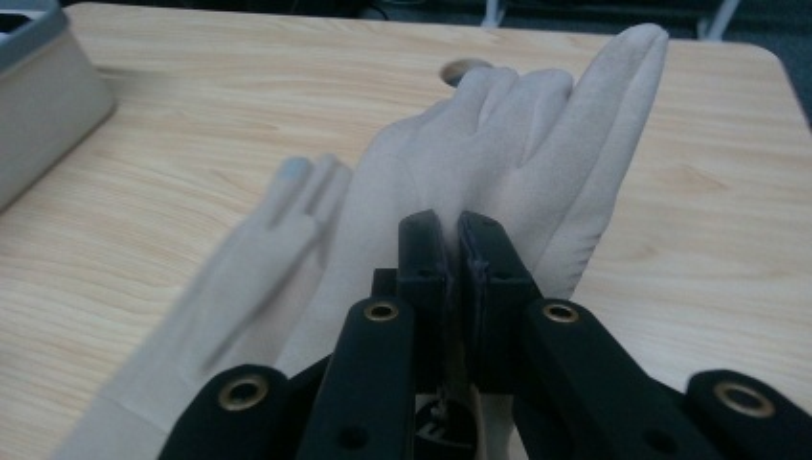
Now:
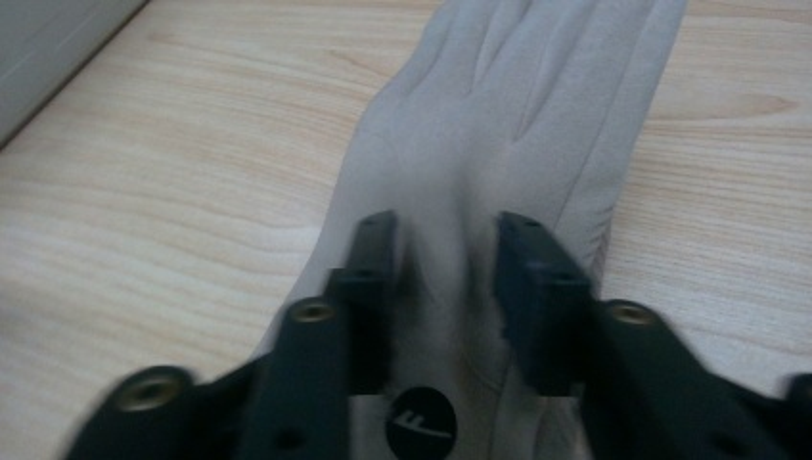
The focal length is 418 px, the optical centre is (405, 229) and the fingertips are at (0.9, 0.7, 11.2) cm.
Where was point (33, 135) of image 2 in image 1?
[4, 222]
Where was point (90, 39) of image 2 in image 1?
[52, 155]
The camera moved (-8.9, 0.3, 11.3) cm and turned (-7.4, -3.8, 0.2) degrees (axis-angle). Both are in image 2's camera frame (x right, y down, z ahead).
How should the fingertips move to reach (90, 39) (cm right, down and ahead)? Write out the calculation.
In image 1: (52, 155)
Lens distortion: small
Without the rotation = (52, 155) rotated by (7.4, 3.8, -0.2) degrees = (87, 104)
Disparity in y = 104 - 39 = 65 px
Pixels from centre = 104 - 229 = -125 px
Depth = (focal length * move down - pixels from centre * move ahead) / disparity = (418 * 0.3 - (-125) * 11.3) / 65 = (125.4 - (-1412.5)) / 65 = 1537.9 / 65 = 23.7 cm
Right of the camera: about -18.0 cm
Down from the camera: about -10.9 cm
From the fingertips = (right, down, depth) - fingertips = (-18.0, -10.9, 23.7) - (0.9, 0.7, 11.2) = (-18.9, -11.6, 12.5) cm
Between the fingers? no
